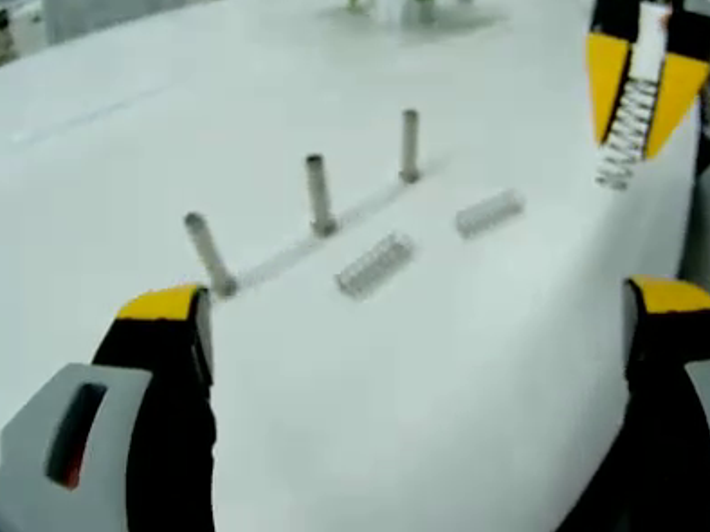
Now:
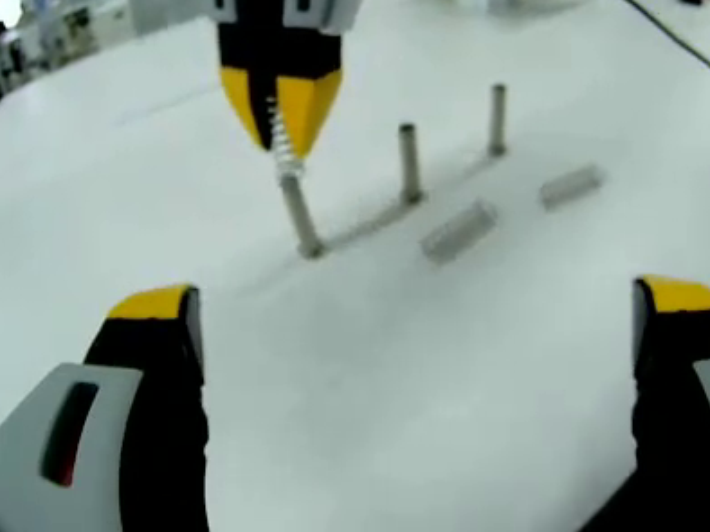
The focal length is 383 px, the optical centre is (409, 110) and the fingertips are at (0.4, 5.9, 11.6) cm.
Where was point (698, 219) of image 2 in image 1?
[623, 242]
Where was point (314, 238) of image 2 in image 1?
[225, 276]
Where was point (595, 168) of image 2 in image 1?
[514, 193]
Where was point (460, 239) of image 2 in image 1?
[376, 273]
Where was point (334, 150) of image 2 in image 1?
[242, 178]
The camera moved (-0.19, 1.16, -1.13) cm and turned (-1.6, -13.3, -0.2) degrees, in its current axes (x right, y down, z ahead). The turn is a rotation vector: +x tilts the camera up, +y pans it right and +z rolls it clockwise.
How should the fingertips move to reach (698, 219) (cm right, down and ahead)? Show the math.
Match in image 1: (623, 242)
Lens distortion: too large to triangulate
Depth by eye: about 20.8 cm
Right of the camera: about 20.5 cm
Down from the camera: about 7.8 cm
From the fingertips = (right, down, depth) - fingertips = (20.5, 7.8, 20.8) - (0.4, 5.9, 11.6) = (20.1, 1.9, 9.2) cm
Would the fingertips close on that exact spot? no
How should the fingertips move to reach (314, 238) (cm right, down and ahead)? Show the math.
Match in image 1: (225, 276)
Lens distortion: too large to triangulate
Depth by eye: about 21.6 cm
Right of the camera: about -5.7 cm
Down from the camera: about 7.7 cm
From the fingertips = (right, down, depth) - fingertips = (-5.7, 7.7, 21.6) - (0.4, 5.9, 11.6) = (-6.1, 1.8, 10.0) cm
Would the fingertips close on that exact spot? no
